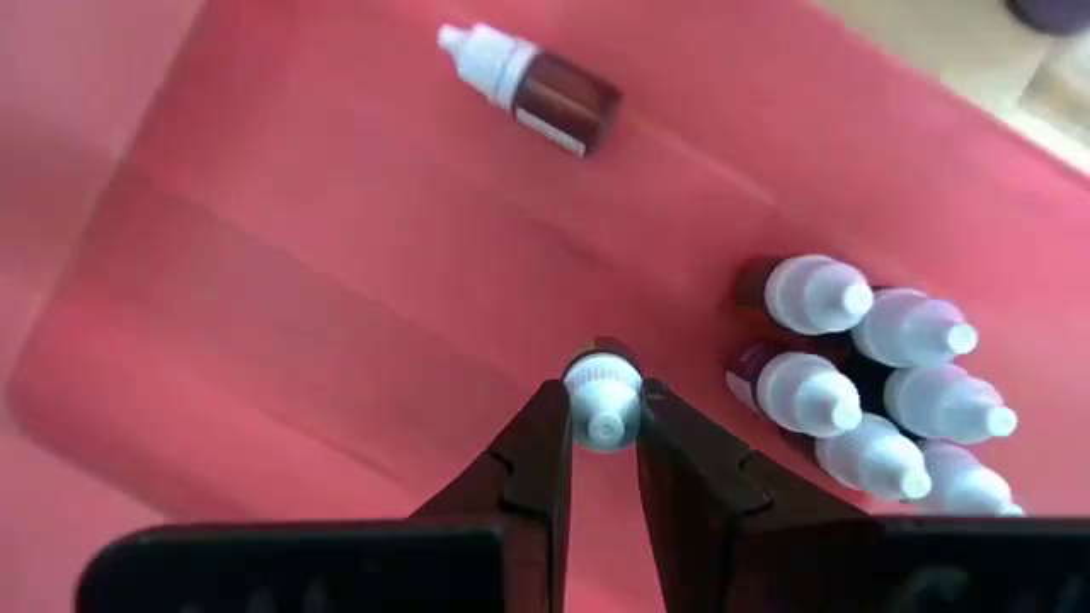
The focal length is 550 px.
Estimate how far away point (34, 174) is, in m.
0.154
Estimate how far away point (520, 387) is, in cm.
15.8
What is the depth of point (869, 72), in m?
0.150
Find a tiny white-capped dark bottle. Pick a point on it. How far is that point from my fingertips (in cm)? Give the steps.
Where the fingertips would meet: pixel (606, 403), depth ≈ 10.9 cm
Tiny white-capped dark bottle: pixel (562, 101), depth ≈ 13.2 cm
Forward = object depth − fingertip depth = 13.2 − 10.9 = 2.3 cm
Right of the fingertips ≈ -0.8 cm
Down from the fingertips ≈ -6.8 cm
Straight-line distance = √(forward² + right² + down²) = √(2.3² + (-0.8)² + (-6.8)²) = 7.2 cm
